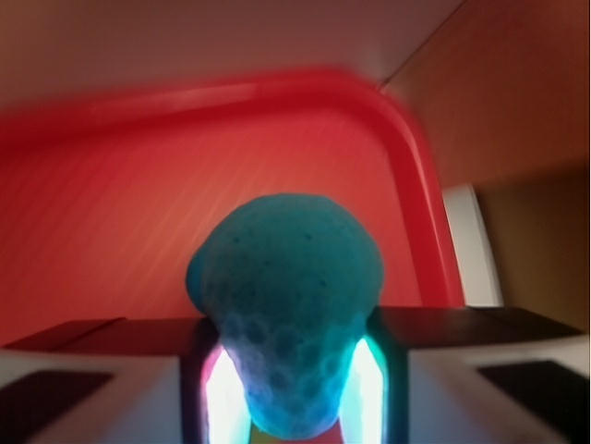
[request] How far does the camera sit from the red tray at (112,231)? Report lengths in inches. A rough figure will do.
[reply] It's about 5 in away.
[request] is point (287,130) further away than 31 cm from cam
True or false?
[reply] False
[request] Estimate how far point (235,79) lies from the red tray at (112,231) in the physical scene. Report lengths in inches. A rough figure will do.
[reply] Around 3 in, point to point.
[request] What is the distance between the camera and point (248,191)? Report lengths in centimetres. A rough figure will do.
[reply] Maybe 15 cm.
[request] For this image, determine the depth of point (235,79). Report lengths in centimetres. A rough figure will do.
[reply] Close to 13 cm.
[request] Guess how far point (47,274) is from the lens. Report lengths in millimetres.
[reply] Estimated at 127 mm.
